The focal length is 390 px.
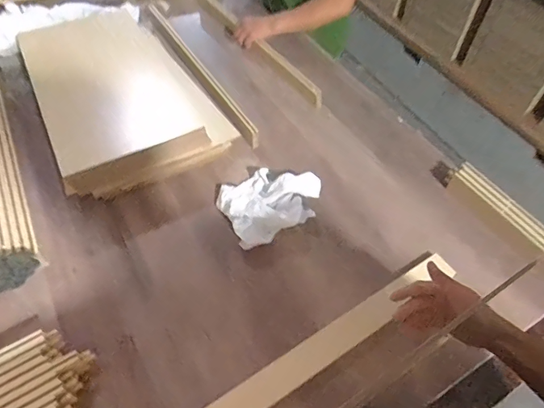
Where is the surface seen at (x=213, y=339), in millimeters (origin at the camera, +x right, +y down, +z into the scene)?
(-102, 236, 685)

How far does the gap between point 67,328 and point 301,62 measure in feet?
2.811

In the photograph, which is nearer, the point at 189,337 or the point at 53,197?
the point at 189,337

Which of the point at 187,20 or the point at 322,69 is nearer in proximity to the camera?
the point at 322,69

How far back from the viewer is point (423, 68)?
1.997 metres

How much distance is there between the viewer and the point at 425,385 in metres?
0.625

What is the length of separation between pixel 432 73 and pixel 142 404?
197.5 cm

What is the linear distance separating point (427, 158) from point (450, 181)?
8.2cm

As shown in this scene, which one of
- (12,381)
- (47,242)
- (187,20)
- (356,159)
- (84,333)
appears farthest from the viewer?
(187,20)

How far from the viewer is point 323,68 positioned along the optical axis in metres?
1.087

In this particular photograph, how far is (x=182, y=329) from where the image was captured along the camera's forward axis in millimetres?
692

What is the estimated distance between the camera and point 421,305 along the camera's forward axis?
56.1cm

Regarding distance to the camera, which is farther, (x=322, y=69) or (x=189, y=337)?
(x=322, y=69)

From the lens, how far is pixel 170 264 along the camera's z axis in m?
0.755

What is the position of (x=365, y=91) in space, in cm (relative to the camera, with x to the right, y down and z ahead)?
(24.7, -29.8, 104.0)

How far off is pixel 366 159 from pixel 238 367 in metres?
0.524

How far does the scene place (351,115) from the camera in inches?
38.91

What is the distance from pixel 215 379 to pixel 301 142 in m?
0.560

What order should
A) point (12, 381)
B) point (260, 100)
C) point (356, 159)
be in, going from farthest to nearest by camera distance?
point (260, 100) > point (356, 159) > point (12, 381)

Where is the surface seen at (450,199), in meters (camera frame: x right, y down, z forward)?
(0.379, -0.010, 0.837)

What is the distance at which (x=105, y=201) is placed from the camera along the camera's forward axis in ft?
2.671

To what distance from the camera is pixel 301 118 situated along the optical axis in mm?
977

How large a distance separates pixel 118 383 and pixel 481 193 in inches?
29.62
